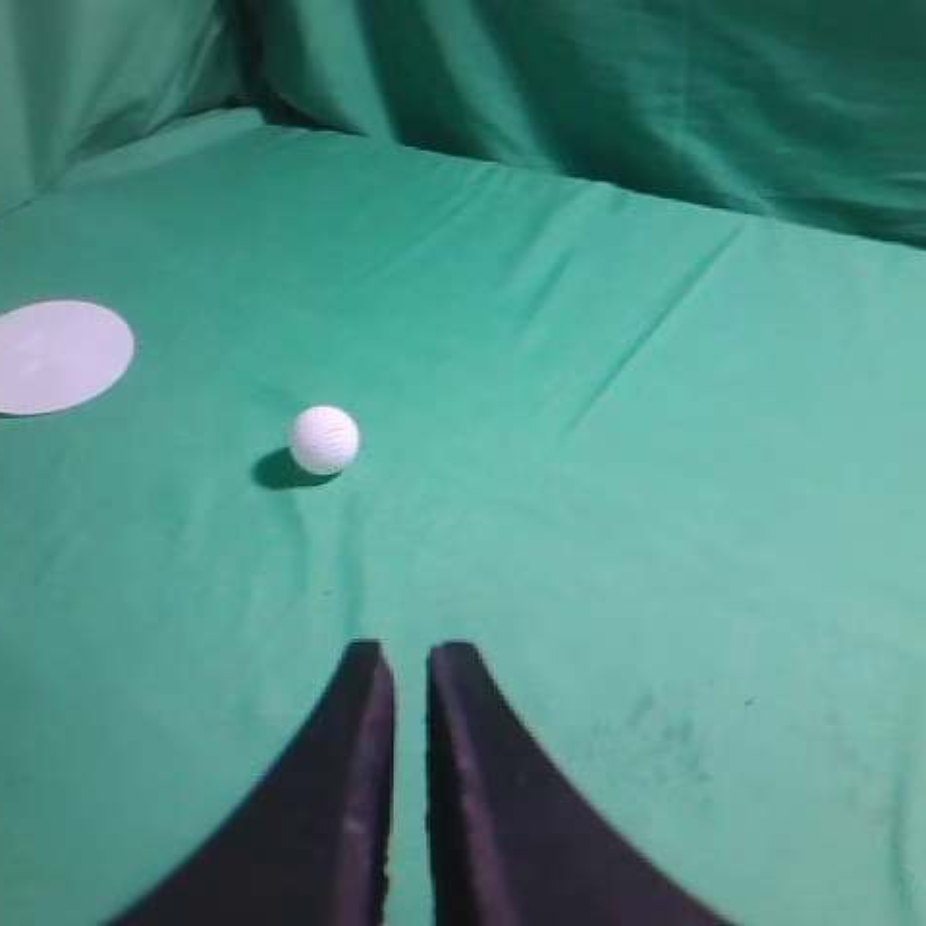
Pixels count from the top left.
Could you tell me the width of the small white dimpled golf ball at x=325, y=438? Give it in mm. 39
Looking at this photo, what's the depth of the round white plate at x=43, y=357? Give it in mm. 673
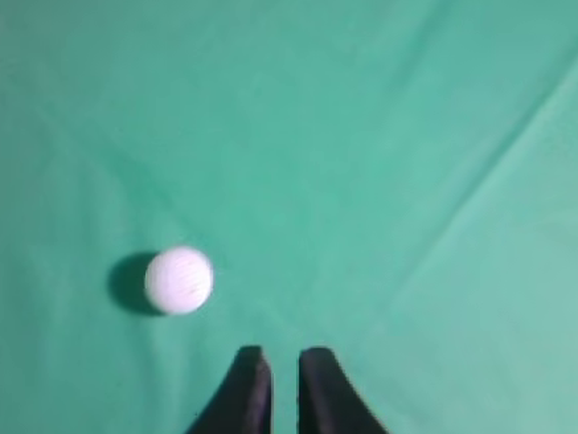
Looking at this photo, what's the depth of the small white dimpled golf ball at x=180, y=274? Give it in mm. 389
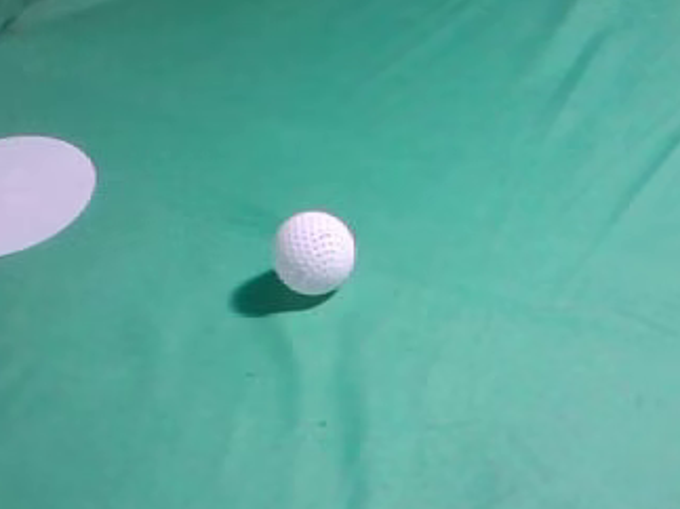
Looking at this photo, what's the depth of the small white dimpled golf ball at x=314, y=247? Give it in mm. 483
